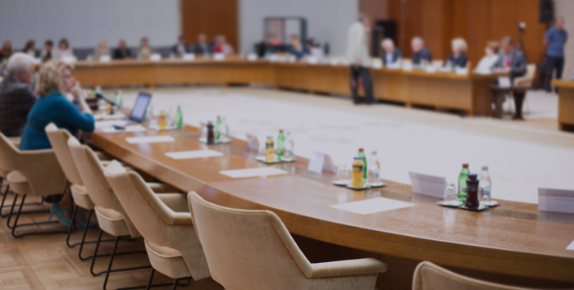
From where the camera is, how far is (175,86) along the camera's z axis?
1606 cm

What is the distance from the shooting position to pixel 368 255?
2834mm

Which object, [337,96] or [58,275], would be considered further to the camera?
[337,96]

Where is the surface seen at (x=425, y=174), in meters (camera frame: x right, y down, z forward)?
(0.63, 0.14, 2.87)

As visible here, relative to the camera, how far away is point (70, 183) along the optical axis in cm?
449

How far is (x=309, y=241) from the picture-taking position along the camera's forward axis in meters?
3.04

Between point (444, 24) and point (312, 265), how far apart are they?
15110mm

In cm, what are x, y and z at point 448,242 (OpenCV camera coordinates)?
(55, 33, 216)

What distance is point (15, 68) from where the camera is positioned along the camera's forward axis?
5.20 m

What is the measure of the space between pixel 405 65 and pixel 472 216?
28.7 ft

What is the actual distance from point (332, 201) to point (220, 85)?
544 inches

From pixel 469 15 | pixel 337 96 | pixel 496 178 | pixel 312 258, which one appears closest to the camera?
pixel 312 258

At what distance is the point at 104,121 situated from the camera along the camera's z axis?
551cm

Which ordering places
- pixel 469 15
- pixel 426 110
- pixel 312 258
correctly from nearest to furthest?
pixel 312 258 < pixel 426 110 < pixel 469 15

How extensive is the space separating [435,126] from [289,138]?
5628mm

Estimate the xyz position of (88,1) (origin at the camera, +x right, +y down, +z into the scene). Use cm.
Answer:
(-548, -397, 1738)

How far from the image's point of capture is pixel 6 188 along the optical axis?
5.50 metres

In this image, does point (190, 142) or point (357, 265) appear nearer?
point (357, 265)

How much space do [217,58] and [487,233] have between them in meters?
13.8

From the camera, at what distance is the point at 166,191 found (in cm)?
374

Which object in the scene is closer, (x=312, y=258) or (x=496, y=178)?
(x=312, y=258)

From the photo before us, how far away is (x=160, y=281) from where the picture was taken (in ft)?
11.5

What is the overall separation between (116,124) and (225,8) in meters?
14.4
